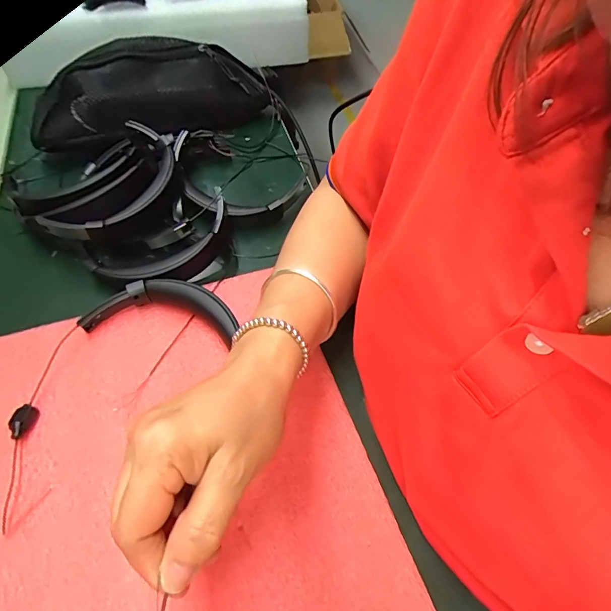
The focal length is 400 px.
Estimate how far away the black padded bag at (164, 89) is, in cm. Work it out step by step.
Edges: (30, 136), (268, 92)
Actual span ≈ 29.4 cm
Apparent span = √((268 - 30)² + (136 - 92)²) = 242 px
Distance from the camera = focal length · actual span / apparent span = 400 · 29.4 / 242 = 48.6 cm
